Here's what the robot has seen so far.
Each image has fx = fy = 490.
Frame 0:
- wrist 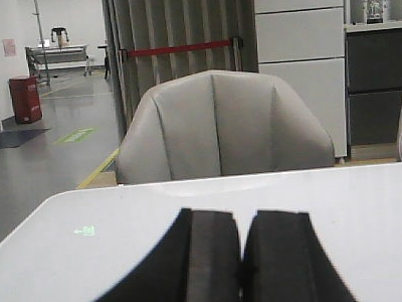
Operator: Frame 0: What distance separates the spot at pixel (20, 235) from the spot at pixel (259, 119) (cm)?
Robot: Approximately 60.7 centimetres.
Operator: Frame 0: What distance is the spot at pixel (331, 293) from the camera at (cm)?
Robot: Approximately 8.5 centimetres.
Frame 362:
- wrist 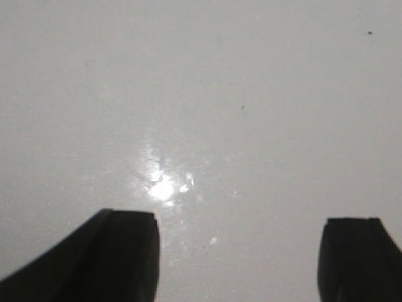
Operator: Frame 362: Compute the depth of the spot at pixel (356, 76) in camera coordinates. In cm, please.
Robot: Approximately 48.8 centimetres.
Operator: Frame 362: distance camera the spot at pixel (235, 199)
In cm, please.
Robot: Approximately 43.9 centimetres.
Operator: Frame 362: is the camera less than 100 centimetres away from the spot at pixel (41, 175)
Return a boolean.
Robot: True
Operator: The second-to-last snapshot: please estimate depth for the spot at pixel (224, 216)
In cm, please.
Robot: Approximately 11.4 centimetres.
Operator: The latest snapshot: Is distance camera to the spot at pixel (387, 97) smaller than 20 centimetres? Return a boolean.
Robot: False
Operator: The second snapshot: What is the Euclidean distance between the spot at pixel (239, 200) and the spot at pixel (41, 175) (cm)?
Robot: Approximately 18.3 centimetres.
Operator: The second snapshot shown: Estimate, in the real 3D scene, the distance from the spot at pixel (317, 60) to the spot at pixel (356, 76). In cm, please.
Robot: Approximately 4.2 centimetres.
